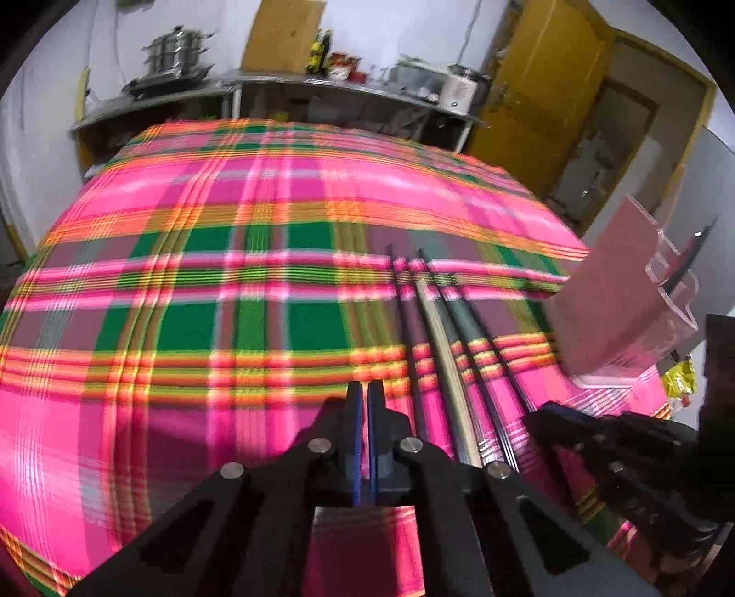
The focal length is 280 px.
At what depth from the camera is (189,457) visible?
3.91 inches

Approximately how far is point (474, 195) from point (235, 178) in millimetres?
304

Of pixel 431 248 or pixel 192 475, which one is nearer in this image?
pixel 192 475

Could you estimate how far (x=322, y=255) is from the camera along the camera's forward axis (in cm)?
19.3

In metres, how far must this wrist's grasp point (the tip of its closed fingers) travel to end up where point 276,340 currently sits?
0.055

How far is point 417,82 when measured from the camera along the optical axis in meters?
1.004

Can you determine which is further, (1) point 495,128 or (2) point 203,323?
(1) point 495,128

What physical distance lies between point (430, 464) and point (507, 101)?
1617 millimetres

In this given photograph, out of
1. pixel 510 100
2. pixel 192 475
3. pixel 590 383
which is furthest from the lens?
pixel 510 100

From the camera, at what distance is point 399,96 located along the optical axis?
0.880 metres

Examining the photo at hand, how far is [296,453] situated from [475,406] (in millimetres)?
115

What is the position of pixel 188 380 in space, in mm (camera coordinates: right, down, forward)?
(-88, 33, 121)

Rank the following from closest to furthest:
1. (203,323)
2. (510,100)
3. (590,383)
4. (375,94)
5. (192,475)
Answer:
(192,475)
(203,323)
(590,383)
(375,94)
(510,100)

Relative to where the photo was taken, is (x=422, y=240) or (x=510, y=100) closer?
(x=422, y=240)

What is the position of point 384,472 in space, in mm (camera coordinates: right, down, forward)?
(6, 44, 71)

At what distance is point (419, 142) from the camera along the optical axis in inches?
54.17

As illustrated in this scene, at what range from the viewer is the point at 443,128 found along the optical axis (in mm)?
1269

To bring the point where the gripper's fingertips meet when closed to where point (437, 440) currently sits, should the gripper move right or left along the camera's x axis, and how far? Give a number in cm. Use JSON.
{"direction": "right", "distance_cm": 3.9}

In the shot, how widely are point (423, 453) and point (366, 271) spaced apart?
141mm

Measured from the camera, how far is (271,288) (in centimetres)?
16.7

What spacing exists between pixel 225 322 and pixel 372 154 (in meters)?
0.310

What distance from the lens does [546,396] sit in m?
0.167

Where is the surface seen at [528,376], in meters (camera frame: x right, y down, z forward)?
(0.117, 0.043, 0.174)

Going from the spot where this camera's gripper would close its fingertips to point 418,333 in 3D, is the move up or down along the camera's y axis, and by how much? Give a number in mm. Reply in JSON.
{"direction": "up", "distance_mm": 24}

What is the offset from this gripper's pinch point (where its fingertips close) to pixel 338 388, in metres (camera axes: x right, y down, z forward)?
(-0.012, 0.002, 0.011)

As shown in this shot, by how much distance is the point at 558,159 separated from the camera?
53.62 inches

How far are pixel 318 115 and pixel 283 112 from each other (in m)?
0.174
